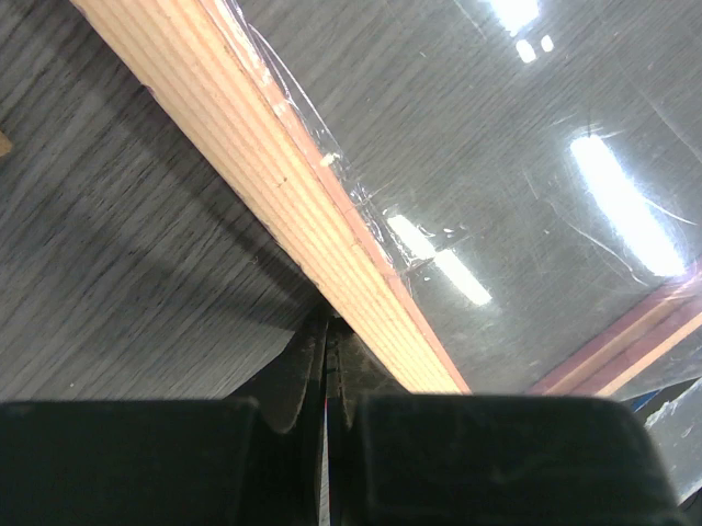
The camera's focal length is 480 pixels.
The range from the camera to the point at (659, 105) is 16.7 centimeters.
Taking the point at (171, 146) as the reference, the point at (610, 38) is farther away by 4.0 centimeters.
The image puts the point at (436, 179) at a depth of 13.9 centimeters.
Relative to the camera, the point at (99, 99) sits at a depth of 8.8 centimeters.
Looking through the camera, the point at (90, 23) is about 7.5 centimeters away.
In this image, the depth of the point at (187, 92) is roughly 8.4 centimeters.
